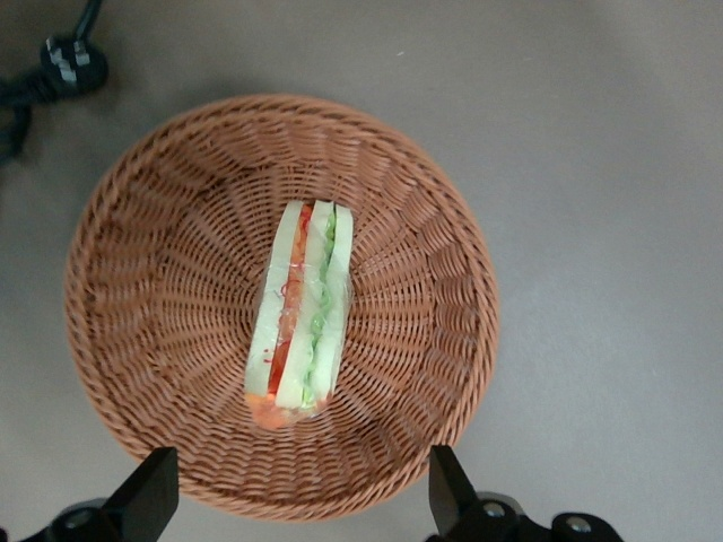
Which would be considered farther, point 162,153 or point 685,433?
point 685,433

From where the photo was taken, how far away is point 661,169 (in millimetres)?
330

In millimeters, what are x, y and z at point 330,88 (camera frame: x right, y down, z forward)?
(-25, -139, 322)

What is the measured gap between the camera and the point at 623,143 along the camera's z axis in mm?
327

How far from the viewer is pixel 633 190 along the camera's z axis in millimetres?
332

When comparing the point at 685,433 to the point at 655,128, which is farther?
the point at 685,433

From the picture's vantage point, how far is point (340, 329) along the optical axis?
28.0 centimetres

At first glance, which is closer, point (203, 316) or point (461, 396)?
point (461, 396)

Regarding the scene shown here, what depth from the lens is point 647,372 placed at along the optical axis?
349 millimetres

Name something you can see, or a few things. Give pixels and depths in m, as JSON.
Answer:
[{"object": "basket", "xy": [137, 282], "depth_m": 0.321}]

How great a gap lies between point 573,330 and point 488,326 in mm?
100

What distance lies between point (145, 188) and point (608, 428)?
15.56 inches

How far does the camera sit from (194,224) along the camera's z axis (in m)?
0.323

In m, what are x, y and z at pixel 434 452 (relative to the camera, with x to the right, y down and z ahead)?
(0.022, 0.056, 0.140)

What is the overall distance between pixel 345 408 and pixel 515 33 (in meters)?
0.307

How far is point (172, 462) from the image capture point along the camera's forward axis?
5.44 inches

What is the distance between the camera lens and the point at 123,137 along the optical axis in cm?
32.5

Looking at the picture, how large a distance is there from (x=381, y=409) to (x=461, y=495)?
23.3cm
